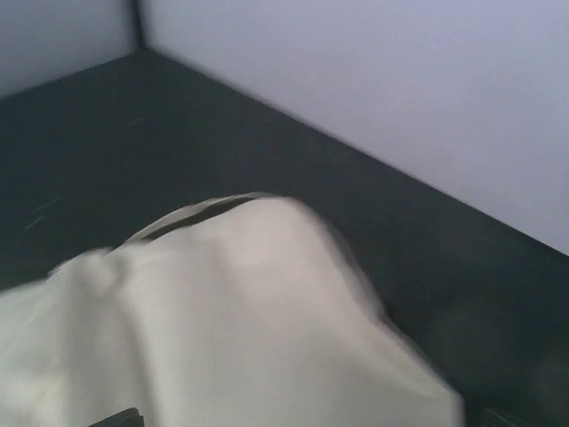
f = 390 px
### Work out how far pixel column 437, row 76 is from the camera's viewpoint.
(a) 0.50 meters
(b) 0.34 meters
(a)

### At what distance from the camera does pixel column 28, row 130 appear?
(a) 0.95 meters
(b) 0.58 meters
(b)

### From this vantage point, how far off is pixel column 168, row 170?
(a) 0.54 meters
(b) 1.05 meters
(a)

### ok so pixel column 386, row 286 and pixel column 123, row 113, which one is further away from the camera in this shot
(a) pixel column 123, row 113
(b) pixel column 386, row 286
(a)

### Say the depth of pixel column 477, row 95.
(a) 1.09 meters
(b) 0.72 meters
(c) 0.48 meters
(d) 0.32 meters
(c)

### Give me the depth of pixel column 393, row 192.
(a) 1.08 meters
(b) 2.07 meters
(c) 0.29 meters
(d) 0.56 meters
(d)

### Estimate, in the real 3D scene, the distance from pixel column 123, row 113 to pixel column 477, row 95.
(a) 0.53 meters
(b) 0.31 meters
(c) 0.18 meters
(a)

